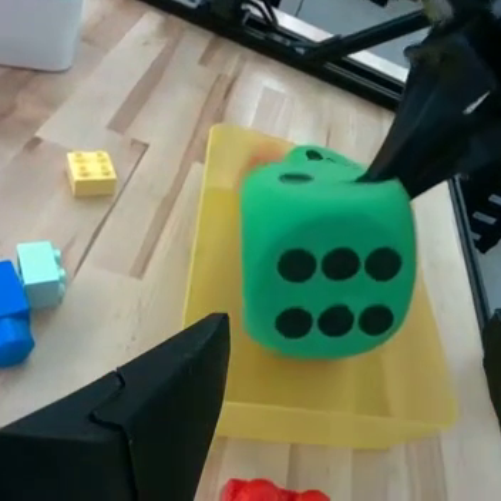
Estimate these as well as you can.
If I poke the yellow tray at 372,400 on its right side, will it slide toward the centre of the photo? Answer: yes
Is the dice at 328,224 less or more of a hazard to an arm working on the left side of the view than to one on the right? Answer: less
